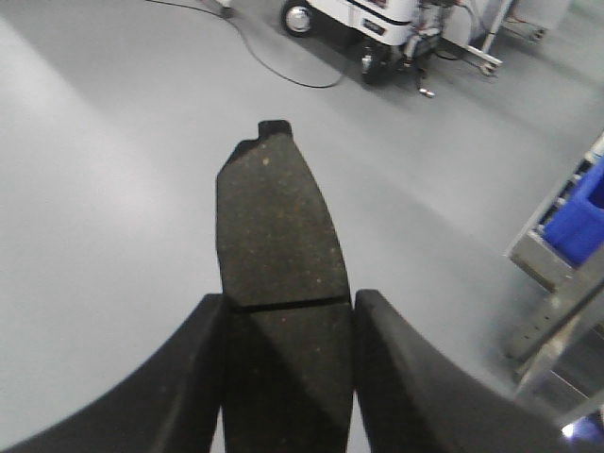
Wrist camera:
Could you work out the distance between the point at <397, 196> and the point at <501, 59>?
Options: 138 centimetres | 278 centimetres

138 centimetres

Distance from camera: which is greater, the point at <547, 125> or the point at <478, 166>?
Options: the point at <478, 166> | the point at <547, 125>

the point at <547, 125>

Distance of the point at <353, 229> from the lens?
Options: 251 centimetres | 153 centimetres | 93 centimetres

153 centimetres

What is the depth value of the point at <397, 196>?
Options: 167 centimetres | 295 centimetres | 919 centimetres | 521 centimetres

167 centimetres

